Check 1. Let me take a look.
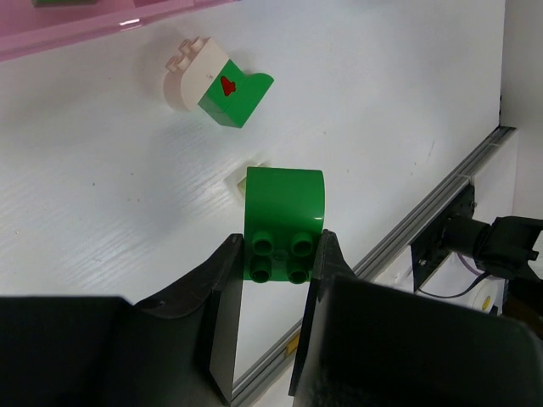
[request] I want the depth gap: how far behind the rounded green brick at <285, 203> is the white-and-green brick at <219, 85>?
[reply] Estimated 3.9 inches.
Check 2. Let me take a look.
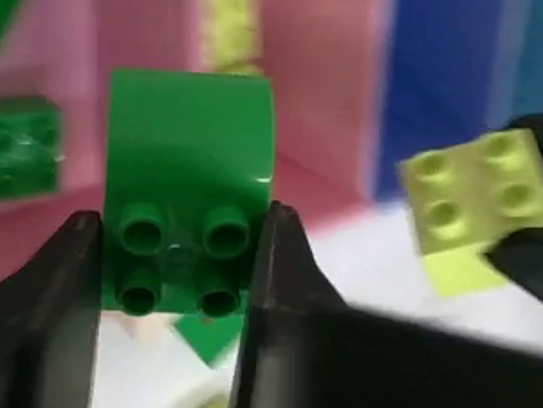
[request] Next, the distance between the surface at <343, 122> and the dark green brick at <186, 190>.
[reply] Best guess: 5.8 inches.
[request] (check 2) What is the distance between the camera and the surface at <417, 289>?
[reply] Somewhere near 18.0 inches.
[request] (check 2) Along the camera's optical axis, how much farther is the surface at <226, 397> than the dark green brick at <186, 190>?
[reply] 9.5 inches.
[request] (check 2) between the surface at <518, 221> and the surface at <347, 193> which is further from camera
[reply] the surface at <347, 193>
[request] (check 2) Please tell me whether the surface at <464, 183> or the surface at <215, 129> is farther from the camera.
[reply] The surface at <464, 183> is further.
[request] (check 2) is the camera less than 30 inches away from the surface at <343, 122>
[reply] yes
